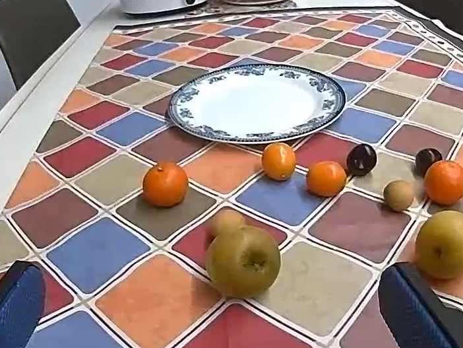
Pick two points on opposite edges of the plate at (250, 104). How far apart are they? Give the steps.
Physical size ≈ 21.8 cm
Edges: (169, 103), (345, 103)
Apparent size = 345 − 169 = 176 px
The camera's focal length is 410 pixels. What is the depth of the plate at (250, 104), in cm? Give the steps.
Distance from the camera = focal length × physical size ÷ apparent size = 410 × 21.8 ÷ 176 = 50.8 cm
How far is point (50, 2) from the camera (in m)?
1.125
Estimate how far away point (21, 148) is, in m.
0.481
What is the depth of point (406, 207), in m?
0.311
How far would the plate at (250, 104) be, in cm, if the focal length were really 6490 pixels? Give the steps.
Distance from the camera = focal length × physical size ÷ apparent size = 6490 × 21.8 ÷ 176 = 803.9 cm
